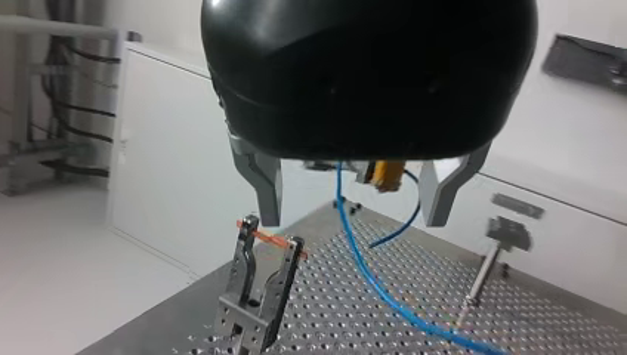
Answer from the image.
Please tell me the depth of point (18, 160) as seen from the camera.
Approximately 1.72 meters.

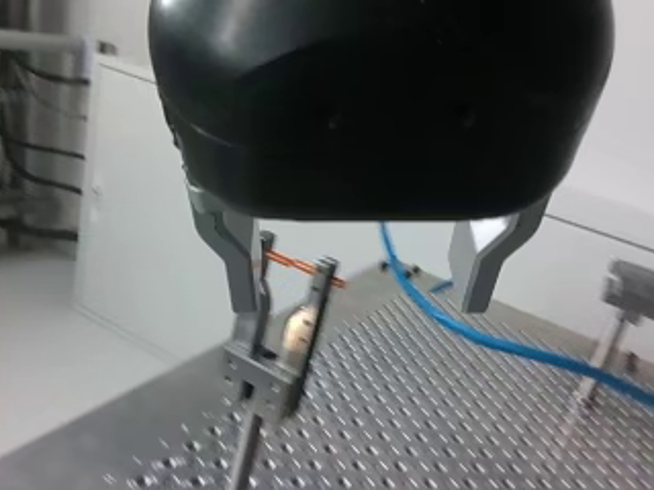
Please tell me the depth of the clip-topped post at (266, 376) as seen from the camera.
Approximately 0.22 meters.

